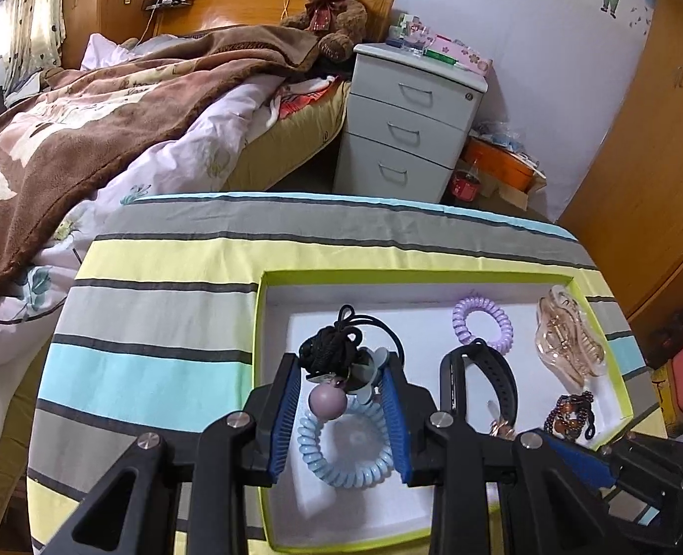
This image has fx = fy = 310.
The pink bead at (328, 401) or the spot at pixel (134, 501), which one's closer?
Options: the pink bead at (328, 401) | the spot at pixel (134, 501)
the spot at pixel (134, 501)
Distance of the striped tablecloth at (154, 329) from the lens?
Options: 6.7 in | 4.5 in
6.7 in
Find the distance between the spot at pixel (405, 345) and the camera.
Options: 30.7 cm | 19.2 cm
19.2 cm
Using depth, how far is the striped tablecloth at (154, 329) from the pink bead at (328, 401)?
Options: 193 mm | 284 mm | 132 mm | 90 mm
132 mm
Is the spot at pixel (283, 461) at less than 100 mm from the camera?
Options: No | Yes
Yes
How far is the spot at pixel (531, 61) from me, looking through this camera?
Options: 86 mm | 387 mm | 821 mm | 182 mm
821 mm
